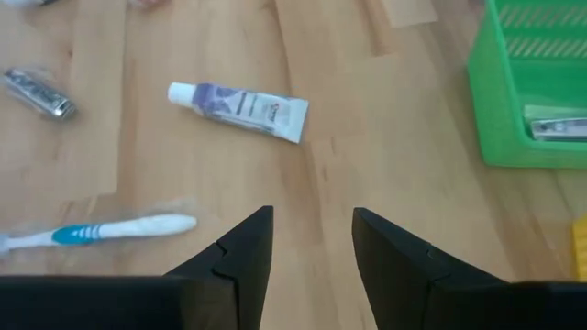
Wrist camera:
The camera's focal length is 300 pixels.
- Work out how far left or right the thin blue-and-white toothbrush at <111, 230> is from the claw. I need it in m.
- Left by 0.127 m.
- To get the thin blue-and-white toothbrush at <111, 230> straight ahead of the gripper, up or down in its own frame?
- Down.
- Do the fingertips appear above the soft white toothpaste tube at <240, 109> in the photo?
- No.
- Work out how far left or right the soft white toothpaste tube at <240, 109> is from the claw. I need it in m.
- Left by 0.047 m.
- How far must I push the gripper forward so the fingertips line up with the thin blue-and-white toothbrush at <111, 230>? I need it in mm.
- 69 mm.
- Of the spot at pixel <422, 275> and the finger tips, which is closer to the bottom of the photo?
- The spot at pixel <422, 275>.
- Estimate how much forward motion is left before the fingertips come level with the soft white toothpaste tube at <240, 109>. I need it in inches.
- 4.7 in.
